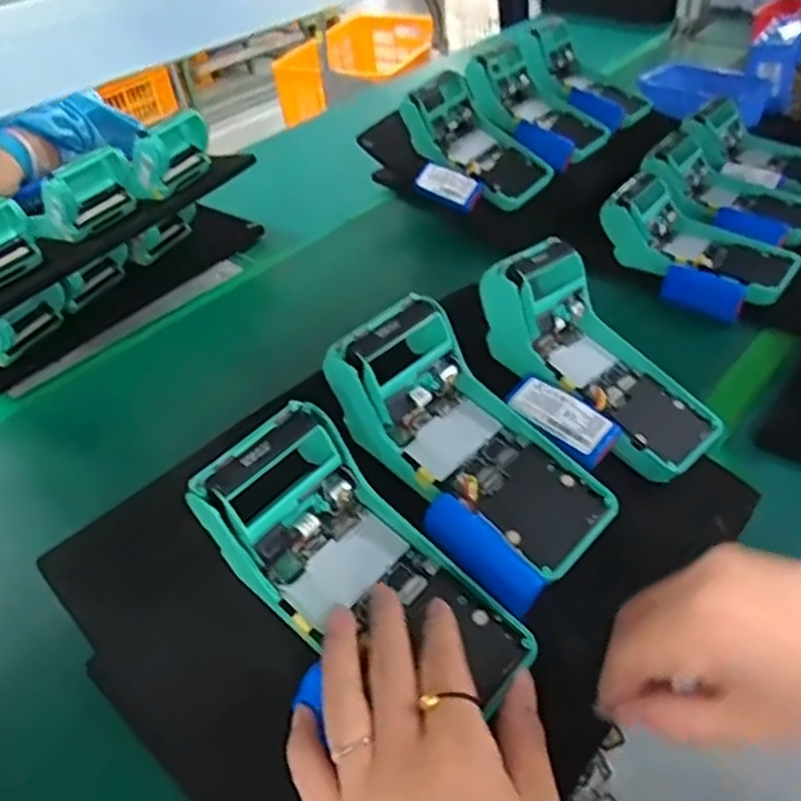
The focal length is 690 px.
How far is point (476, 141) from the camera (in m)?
0.737
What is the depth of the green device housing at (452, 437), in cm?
39.6
